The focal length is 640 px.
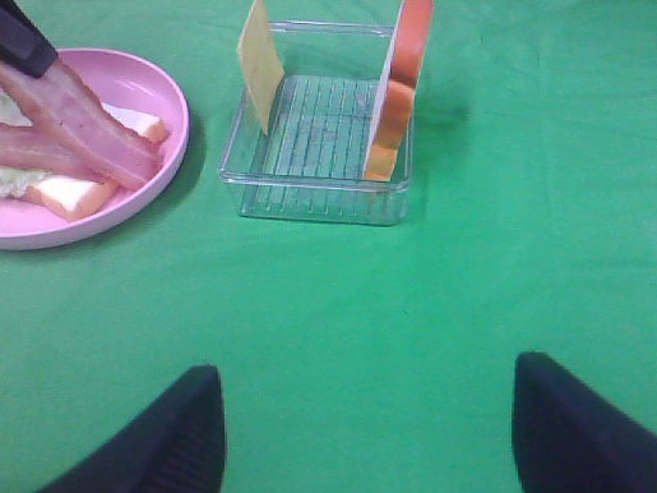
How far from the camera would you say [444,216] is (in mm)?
464

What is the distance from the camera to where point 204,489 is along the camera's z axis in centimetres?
10.6

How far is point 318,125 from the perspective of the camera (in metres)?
0.531

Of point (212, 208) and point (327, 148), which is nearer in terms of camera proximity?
point (212, 208)

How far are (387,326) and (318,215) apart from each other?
0.323 feet

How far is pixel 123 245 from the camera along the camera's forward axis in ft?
1.502

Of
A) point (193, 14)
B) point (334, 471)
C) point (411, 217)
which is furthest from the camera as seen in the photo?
point (193, 14)

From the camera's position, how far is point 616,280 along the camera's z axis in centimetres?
42.3

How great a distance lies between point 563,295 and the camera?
0.417 metres

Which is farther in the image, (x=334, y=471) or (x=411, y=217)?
(x=411, y=217)

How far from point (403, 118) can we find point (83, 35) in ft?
1.192

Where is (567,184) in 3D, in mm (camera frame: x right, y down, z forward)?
(182, -47, 480)

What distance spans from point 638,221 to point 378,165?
193mm

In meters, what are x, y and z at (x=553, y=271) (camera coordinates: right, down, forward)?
(0.153, 0.017, 0.429)

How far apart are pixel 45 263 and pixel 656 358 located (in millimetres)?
403

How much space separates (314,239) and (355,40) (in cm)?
23.5

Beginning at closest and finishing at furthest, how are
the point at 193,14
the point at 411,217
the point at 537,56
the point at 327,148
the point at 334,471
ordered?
the point at 334,471 < the point at 411,217 < the point at 327,148 < the point at 537,56 < the point at 193,14

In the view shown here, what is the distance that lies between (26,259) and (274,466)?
23.2 centimetres

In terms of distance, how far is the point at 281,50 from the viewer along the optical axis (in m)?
0.591

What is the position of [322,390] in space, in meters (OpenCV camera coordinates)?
(-0.004, 0.085, 0.381)

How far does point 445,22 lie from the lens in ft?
2.038

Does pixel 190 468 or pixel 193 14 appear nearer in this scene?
pixel 190 468

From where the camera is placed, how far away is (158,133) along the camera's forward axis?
0.511 meters
